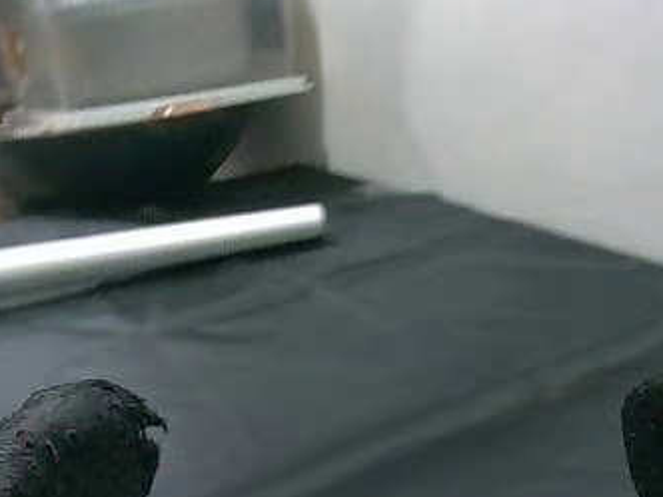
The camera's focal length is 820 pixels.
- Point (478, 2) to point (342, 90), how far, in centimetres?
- 23.0 centimetres
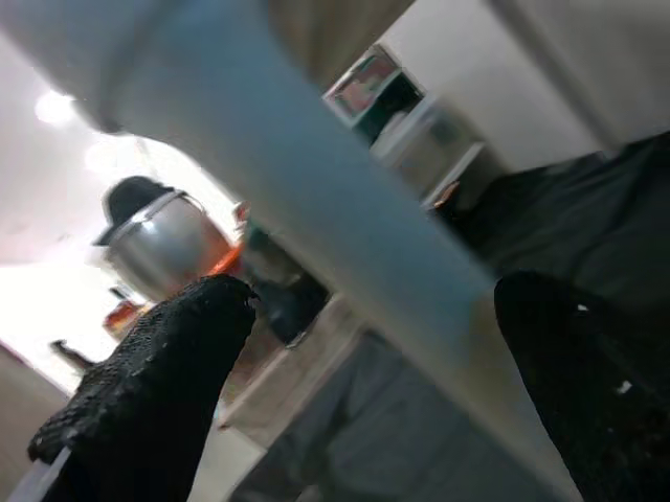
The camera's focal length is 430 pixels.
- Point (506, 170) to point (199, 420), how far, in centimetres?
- 94.7 centimetres
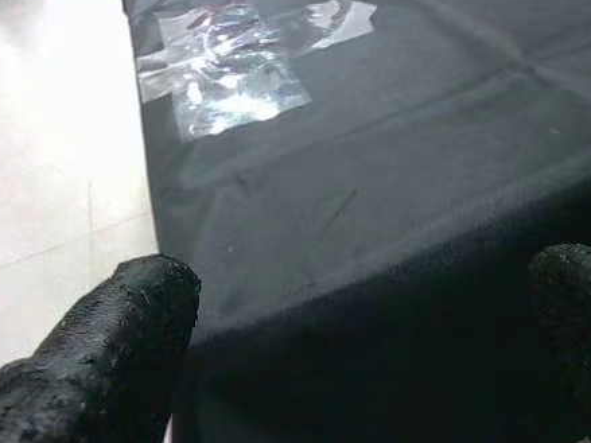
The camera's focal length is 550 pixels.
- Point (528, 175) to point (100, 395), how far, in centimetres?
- 14.8 centimetres
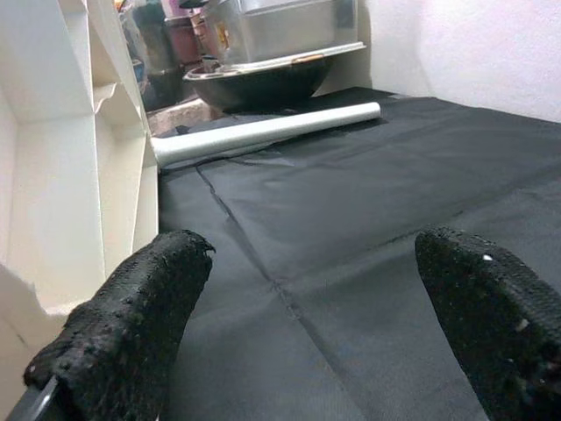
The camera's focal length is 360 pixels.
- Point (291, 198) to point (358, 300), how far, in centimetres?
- 18.8 centimetres
